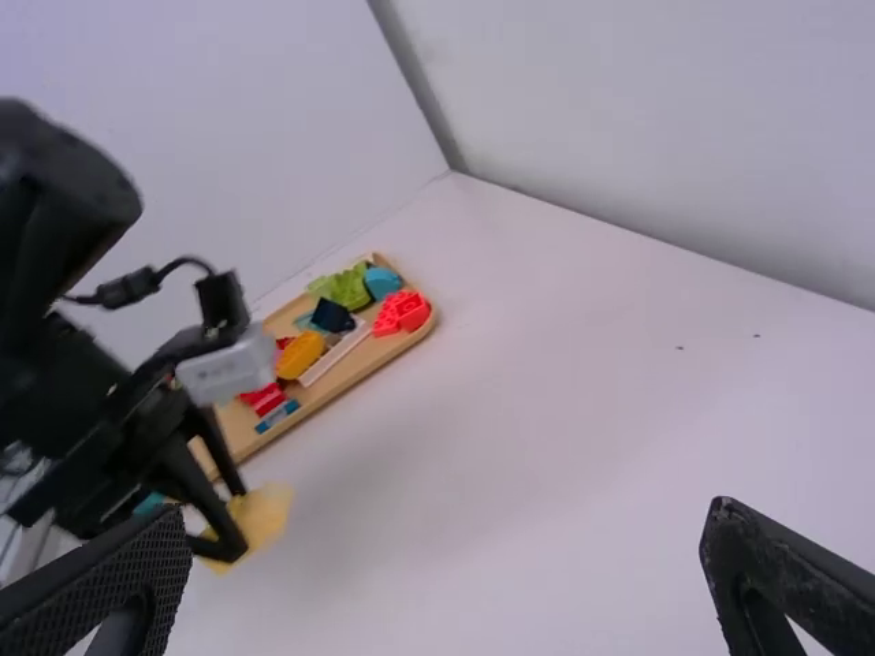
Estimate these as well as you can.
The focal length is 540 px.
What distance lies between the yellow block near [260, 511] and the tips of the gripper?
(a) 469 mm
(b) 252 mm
b
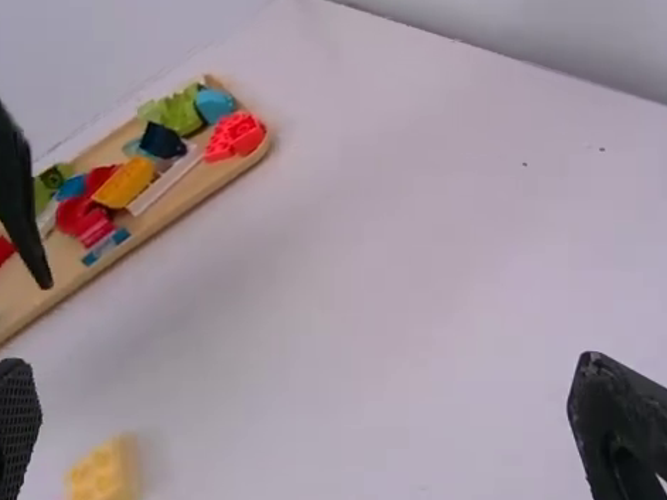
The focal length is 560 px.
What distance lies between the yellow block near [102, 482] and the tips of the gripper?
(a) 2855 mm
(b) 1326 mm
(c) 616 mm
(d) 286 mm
d
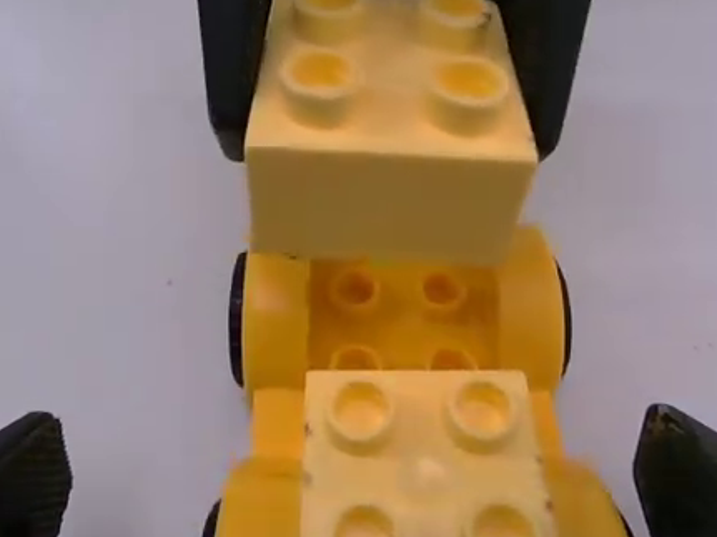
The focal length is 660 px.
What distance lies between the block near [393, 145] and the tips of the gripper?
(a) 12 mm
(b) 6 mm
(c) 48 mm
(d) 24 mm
c
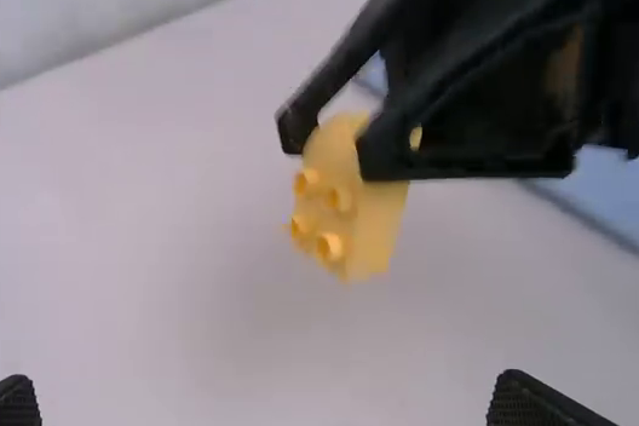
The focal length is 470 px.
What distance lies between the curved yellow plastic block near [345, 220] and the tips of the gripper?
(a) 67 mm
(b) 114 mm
a
